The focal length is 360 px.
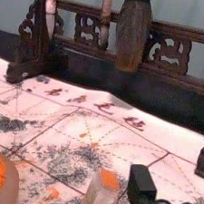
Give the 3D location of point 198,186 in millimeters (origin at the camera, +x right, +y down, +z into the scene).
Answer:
(73, 64, 301)

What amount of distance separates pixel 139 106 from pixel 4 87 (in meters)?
0.164

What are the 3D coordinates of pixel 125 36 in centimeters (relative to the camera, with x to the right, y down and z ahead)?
(2.2, -6.2, 34.1)

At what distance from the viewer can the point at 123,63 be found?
1.169 feet

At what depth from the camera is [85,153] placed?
0.318 metres

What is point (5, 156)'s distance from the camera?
0.921 feet

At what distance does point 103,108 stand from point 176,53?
94 mm

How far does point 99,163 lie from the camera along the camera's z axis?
1.006 feet

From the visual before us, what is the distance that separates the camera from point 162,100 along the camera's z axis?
0.436 meters

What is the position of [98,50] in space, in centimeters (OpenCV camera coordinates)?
(-0.4, -5.8, 40.0)

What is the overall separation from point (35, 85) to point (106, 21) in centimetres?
13.0

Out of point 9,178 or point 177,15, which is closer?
point 9,178

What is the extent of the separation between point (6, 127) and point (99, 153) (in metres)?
0.098

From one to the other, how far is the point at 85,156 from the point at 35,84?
16.4cm

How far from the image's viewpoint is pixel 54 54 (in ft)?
1.569

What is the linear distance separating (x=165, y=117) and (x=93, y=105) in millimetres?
76

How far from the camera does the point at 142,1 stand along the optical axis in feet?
1.072

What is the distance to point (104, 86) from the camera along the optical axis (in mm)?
459

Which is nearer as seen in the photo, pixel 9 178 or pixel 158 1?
pixel 9 178

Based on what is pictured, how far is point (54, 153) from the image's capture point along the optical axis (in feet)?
1.041
